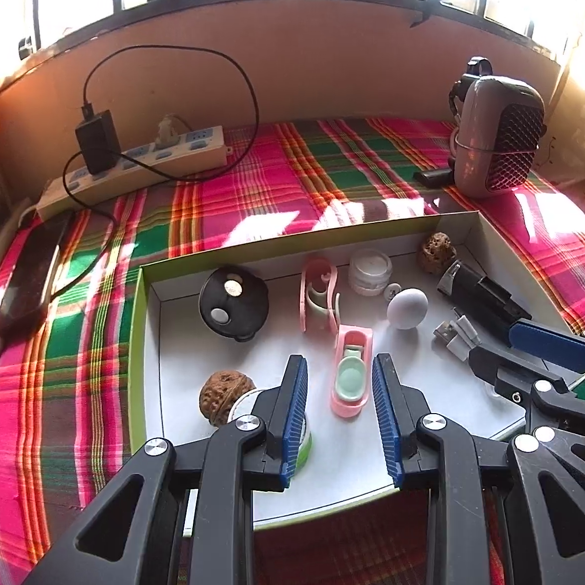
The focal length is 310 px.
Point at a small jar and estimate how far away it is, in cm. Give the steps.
Position in the image: (369, 267)
Edges: (362, 295), (375, 250)
Span in the image = √((375 − 362)² + (295 − 250)²) = 47 px
Real span ≈ 3.0 cm
Distance = focal length × real span ÷ span in the image = 310 × 3.0 ÷ 47 = 19.8 cm
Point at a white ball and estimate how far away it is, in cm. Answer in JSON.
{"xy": [408, 305], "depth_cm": 17.0}
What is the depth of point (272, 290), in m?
0.194
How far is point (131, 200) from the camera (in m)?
0.265
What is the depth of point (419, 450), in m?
0.072
